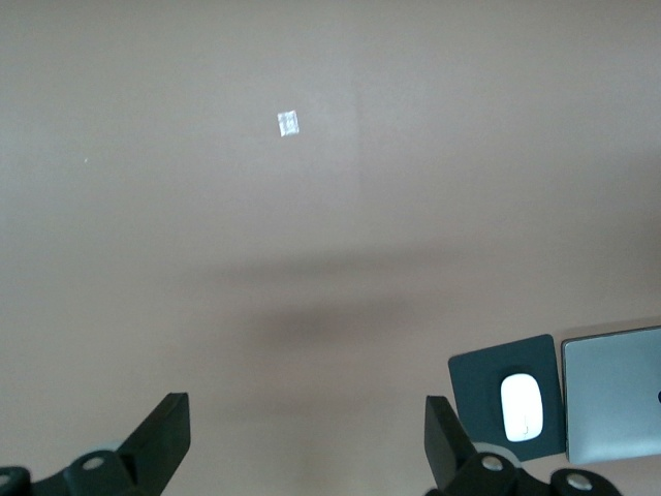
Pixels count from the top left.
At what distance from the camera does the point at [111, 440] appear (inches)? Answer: 24.4 inches
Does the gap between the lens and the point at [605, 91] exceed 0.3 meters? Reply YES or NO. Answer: YES
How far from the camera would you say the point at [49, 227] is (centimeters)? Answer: 55.8 centimeters
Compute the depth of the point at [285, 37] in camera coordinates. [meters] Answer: 0.517 meters
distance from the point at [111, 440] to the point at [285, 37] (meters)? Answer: 0.649 meters
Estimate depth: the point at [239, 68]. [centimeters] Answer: 52.4 centimeters
